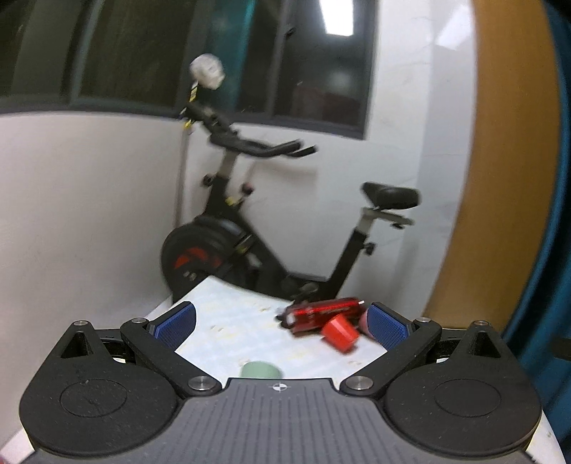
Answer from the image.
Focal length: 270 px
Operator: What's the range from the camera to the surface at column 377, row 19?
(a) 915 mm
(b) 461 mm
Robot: (a) 915 mm
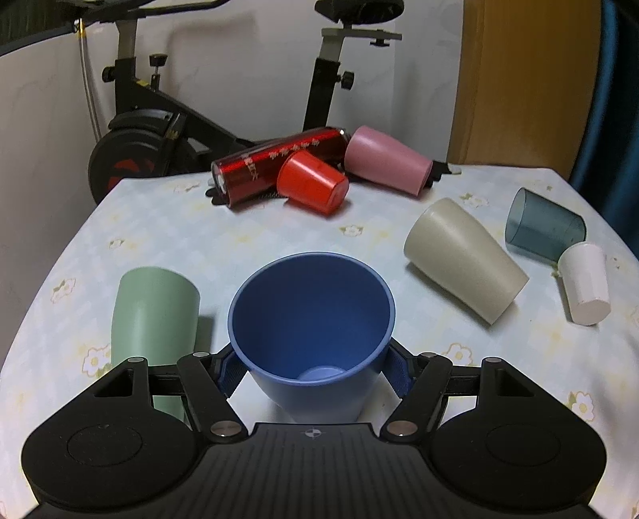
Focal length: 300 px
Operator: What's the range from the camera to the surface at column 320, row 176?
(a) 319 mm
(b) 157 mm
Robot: (a) 319 mm
